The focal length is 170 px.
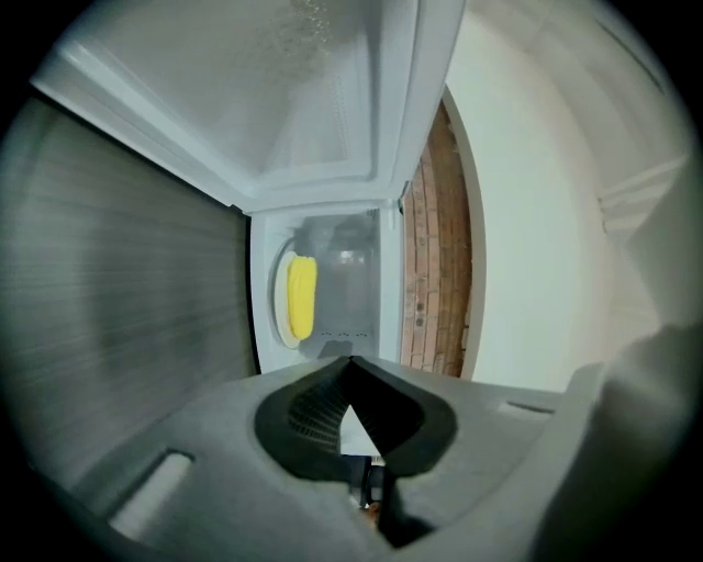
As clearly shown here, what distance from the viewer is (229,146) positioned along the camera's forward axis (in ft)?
0.342

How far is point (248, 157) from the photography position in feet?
0.410

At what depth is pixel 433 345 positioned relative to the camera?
2.271ft

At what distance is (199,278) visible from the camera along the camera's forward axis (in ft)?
0.534

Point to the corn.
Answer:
(302,298)

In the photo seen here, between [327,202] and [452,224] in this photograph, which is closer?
[327,202]

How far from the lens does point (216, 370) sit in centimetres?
17.6

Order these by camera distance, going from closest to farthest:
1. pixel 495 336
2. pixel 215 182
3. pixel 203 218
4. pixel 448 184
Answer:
pixel 215 182 → pixel 203 218 → pixel 495 336 → pixel 448 184

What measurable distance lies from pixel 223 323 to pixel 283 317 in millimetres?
102

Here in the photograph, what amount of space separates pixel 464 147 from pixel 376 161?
0.811 metres

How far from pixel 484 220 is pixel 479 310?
1.181 ft

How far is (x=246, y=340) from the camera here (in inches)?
9.62

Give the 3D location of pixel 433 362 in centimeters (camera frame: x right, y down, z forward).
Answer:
(39.1, 39.7, 69.7)

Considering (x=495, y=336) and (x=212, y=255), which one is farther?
(x=495, y=336)

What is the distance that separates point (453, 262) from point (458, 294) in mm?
146

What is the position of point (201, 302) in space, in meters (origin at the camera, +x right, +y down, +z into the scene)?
(-0.188, 0.028, 0.165)

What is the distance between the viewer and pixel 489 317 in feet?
1.777

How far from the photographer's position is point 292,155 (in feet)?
0.438
